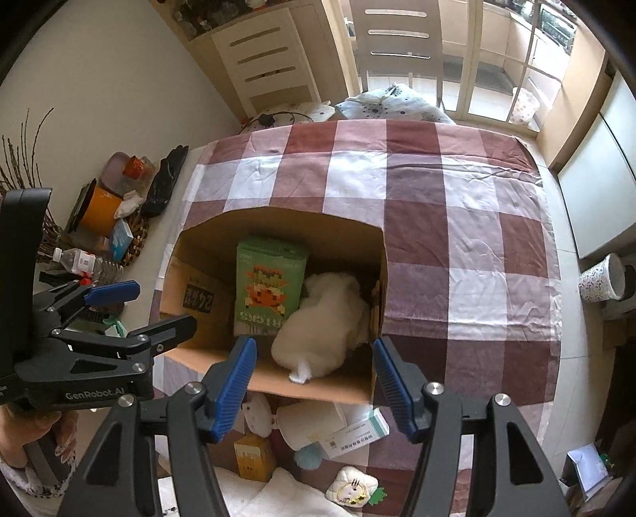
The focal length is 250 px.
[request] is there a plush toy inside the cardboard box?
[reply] yes, a soft plush-looking thing is lying in the cardboard box.
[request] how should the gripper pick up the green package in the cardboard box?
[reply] grip it gently by its sides and lift it straight up so it clears the box walls without getting crushed.
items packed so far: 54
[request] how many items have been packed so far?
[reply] 54 items
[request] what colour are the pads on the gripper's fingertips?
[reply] blue
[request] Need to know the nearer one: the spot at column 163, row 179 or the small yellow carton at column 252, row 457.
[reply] small yellow carton
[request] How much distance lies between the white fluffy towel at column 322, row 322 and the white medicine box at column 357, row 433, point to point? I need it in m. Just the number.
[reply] 0.175
